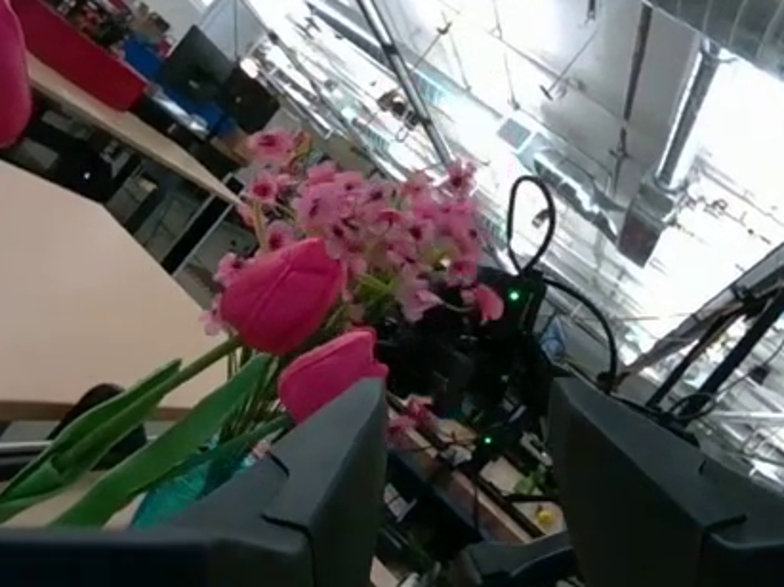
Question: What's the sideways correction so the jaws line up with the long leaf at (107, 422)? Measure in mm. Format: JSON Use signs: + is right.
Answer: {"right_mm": -119}

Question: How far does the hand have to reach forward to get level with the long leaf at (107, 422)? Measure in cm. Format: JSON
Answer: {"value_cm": 9.0}

